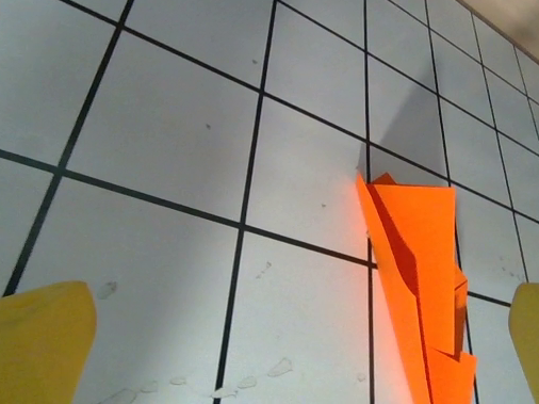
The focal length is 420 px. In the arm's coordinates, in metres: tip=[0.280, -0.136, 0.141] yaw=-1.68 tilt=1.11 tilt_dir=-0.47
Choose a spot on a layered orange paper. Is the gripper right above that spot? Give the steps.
Layered orange paper: at (409, 217)
Spot straight below the gripper: (127, 349)
Error right in the image: about 0.153 m
Error up in the image: about 0.084 m
Image right, in the arm's axes = (cos(yaw), sin(yaw)) = (cos(-1.68), sin(-1.68)) = (-0.109, -0.994)
Image up, in the arm's axes = (-sin(yaw), cos(yaw)) = (0.994, -0.109)
Move = error right * image right + error up * image up = 0.153 * (-0.109, -0.994) + 0.084 * (0.994, -0.109) = (0.067, -0.161) m
Target = tip + move = (0.280, -0.136) + (0.067, -0.161) = (0.347, -0.297) m
Length of the move = sqrt(0.067^2 + (-0.161)^2) = 0.174 m
Lined up (within 0.02 m)? 0.174 >= 0.02, so no
